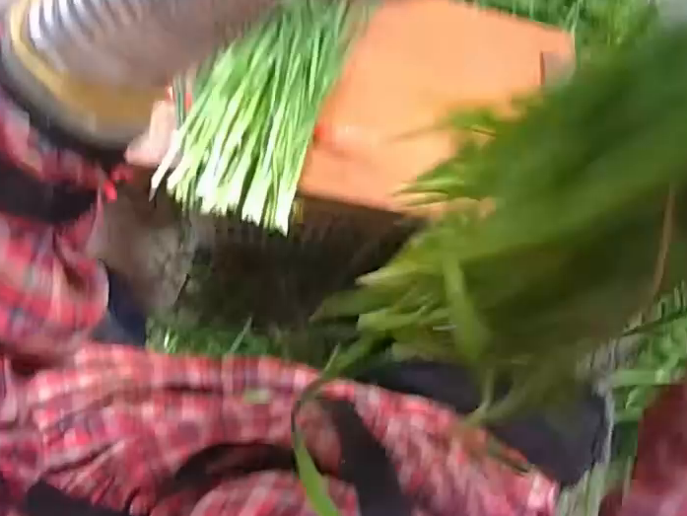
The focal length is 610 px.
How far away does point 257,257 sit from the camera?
88.0cm

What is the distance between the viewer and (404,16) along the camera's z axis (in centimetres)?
75.7

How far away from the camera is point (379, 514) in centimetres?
32.0

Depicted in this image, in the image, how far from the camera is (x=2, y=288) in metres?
0.198

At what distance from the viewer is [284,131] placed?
2.187 ft

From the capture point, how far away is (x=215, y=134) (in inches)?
24.84

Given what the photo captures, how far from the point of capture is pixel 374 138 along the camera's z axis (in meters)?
0.685
